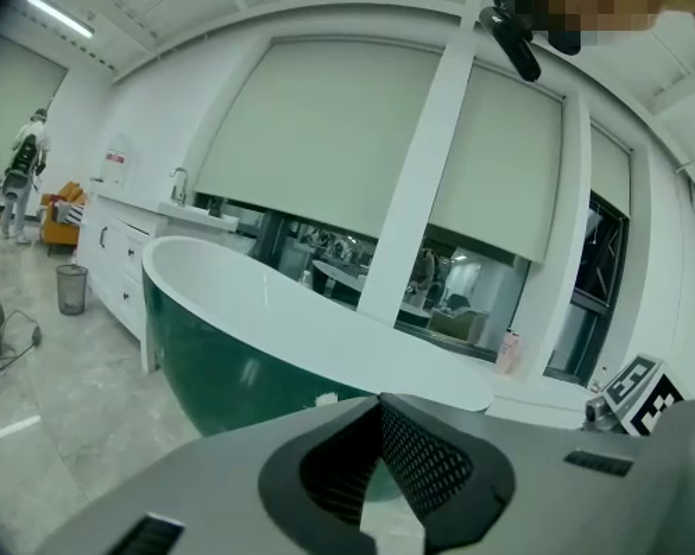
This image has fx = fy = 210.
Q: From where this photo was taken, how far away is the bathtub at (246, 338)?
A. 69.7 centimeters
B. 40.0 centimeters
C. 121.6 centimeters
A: B
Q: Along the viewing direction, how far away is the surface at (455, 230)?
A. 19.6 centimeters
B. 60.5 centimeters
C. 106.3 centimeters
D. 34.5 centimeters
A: C
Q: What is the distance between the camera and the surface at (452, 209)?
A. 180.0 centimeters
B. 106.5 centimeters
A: B
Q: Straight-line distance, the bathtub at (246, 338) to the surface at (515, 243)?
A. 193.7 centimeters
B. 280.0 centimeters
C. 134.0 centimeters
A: C
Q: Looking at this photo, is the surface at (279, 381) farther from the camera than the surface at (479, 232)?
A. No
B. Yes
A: A
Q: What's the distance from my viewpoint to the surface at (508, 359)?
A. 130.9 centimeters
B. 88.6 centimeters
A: B
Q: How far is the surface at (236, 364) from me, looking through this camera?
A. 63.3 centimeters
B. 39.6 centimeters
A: B
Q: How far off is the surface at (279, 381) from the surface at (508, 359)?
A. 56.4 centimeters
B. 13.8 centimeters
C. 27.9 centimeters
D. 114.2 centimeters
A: D
